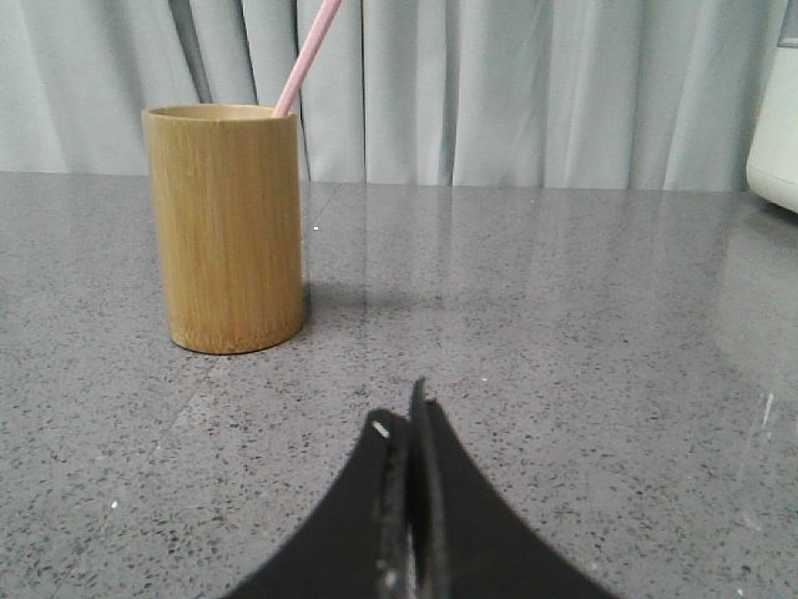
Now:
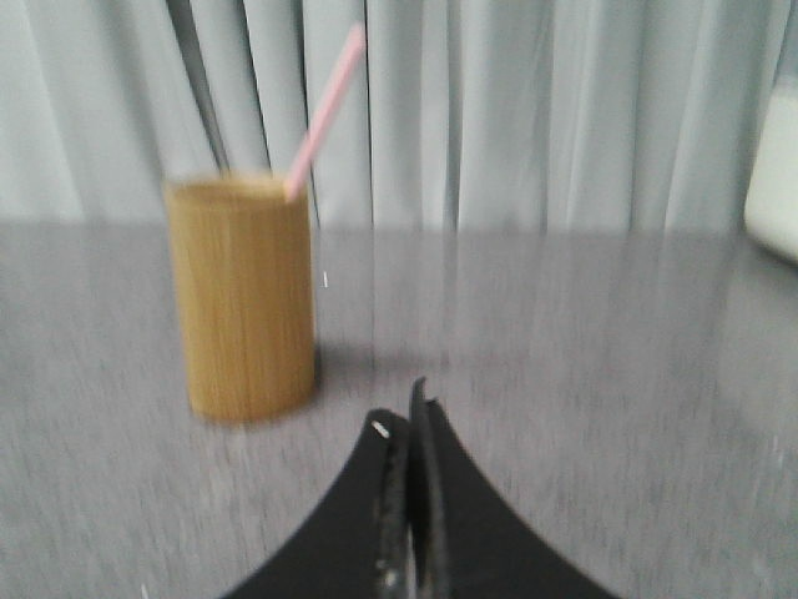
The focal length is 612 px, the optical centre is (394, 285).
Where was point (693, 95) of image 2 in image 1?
[697, 49]
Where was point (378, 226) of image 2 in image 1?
[371, 180]
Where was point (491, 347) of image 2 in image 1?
[486, 291]
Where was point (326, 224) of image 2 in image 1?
[317, 179]
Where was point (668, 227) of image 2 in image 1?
[668, 186]
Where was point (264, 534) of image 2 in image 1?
[246, 455]
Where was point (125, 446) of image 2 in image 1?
[101, 373]
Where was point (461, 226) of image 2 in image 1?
[457, 183]
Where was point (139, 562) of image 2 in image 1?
[111, 479]
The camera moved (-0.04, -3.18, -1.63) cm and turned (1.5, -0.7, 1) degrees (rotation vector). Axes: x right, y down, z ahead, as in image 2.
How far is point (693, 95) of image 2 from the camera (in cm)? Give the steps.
Same point in image 1: (697, 49)
Lens distortion: small
Without the rotation = (697, 49) rotated by (-1.5, 0.7, -1) degrees = (699, 61)
Parallax in y = 61 − 95 = -34 px
Pixels from centre = 61 − 285 = -224 px
Depth = (focal length × move down − pixels from centre × move ahead) ÷ parallax = (612 × (-3.18) − (-224) × (-1.63)) ÷ (-34) = (-1946.16 − 365.12) ÷ (-34) = -2311.28 ÷ (-34) = 68.0 cm
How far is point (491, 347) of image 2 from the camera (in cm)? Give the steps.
Same point in image 1: (486, 291)
Lens distortion: small
Without the rotation = (486, 291) rotated by (-1.5, 0.7, -1) degrees = (494, 305)
Parallax in y = 305 − 347 = -42 px
Pixels from centre = 305 − 285 = 20 px
Depth = (focal length × move down − pixels from centre × move ahead) ÷ parallax = (612 × (-3.18) − 20 × (-1.63)) ÷ (-42) = (-1946.16 − (-32.6)) ÷ (-42) = -1913.56 ÷ (-42) = 45.6 cm
